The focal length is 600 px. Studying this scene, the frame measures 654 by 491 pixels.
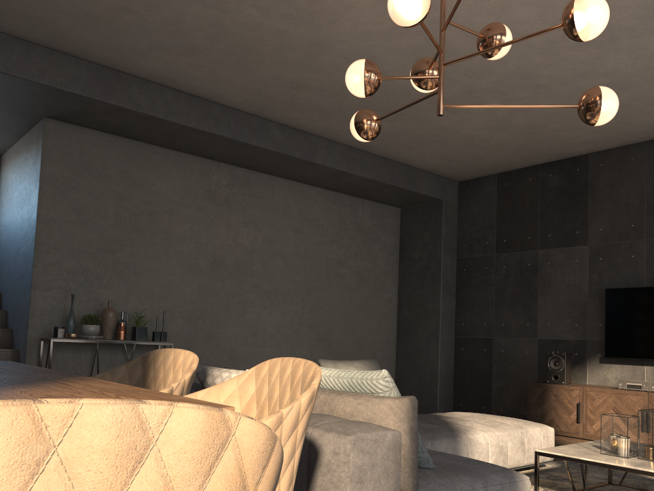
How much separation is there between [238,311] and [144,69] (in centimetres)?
262

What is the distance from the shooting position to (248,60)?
4.86 metres

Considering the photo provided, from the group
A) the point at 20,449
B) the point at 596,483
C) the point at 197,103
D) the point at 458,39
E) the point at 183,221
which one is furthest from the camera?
the point at 183,221

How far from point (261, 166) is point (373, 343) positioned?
2.76m

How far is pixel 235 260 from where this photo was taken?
6528 mm

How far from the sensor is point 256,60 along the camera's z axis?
4.84 meters

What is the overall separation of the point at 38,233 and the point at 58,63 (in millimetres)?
1445

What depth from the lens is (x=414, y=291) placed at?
7916 mm

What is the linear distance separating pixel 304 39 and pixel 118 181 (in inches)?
94.2

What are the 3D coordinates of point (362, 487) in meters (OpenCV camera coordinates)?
(0.12, 0.80, 1.94)

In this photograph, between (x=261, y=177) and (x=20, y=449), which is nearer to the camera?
(x=20, y=449)

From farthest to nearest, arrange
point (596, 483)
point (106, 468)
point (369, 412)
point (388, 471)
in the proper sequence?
point (596, 483) > point (369, 412) > point (388, 471) > point (106, 468)

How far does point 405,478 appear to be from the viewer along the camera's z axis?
2.12 m

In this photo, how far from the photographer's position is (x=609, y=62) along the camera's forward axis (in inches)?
183

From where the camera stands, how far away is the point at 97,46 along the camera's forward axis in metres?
4.73

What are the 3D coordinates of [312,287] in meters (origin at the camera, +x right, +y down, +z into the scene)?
(-0.17, 0.50, 7.19)

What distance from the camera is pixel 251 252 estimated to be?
6670 millimetres

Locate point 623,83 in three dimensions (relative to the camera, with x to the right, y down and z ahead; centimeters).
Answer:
(240, -129, 499)

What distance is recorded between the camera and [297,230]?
7.12m

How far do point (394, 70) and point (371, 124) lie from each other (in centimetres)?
151

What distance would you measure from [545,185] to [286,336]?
345 cm

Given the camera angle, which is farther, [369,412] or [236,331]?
[236,331]

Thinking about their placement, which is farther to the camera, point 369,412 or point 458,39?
point 458,39
